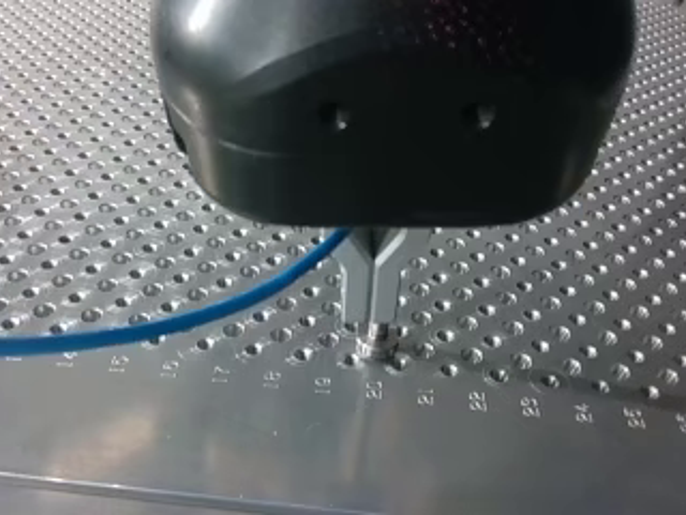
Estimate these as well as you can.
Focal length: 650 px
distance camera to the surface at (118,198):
34.1 centimetres
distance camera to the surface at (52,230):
31.4 centimetres
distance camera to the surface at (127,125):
40.7 centimetres
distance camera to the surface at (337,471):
22.0 centimetres
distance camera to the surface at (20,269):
29.0 centimetres
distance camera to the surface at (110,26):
53.9 centimetres
